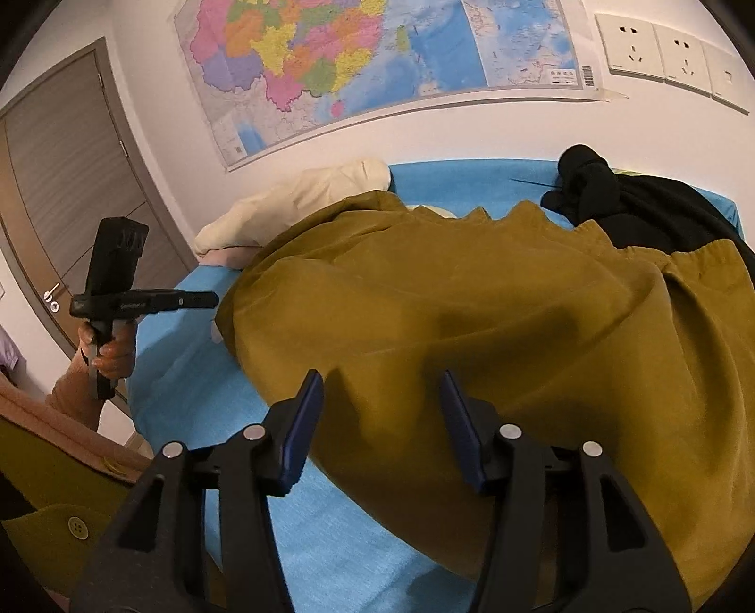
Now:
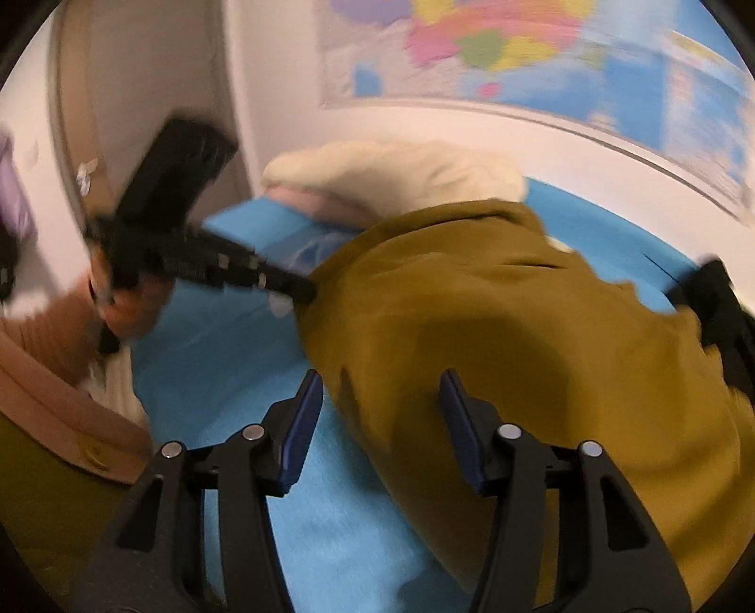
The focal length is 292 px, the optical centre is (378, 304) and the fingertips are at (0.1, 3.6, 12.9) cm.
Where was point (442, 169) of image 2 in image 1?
[305, 192]
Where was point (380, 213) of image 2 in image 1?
[264, 244]
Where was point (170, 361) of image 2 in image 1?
[153, 393]
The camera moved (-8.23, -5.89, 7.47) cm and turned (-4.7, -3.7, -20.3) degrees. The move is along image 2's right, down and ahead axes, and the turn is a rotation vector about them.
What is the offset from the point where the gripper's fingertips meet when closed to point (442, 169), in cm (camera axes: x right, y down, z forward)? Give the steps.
Same point in image 1: (305, 192)
Lens distortion: too large to triangulate
Depth by eye ≈ 30.1 cm
Right of the camera ≈ 7.3 cm
Down from the camera ≈ -15.4 cm
From the fingertips = (right, down, depth) - fingertips = (7.3, -15.4, 30.1) - (0.1, 3.6, 12.9) = (7.2, -19.0, 17.2) cm
Between the fingers? no
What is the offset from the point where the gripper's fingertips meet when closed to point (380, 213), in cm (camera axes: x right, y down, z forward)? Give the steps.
Same point in image 1: (264, 244)
Lens distortion: too large to triangulate
Depth by eye ≈ 31.1 cm
Right of the camera ≈ 0.2 cm
Down from the camera ≈ -10.1 cm
From the fingertips = (right, down, depth) - fingertips = (0.2, -10.1, 31.1) - (0.1, 3.6, 12.9) = (0.1, -13.7, 18.2) cm
Between the fingers? no
